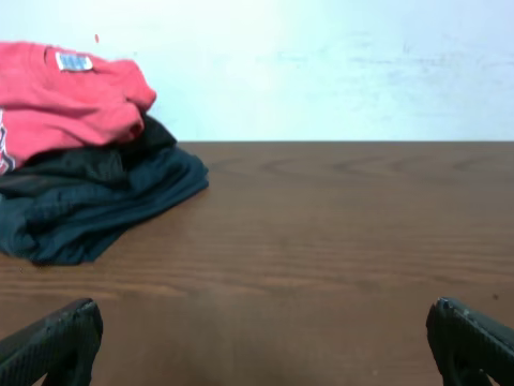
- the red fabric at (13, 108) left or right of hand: Left.
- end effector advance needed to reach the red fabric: 27.9 cm.
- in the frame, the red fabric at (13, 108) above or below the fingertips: Above.
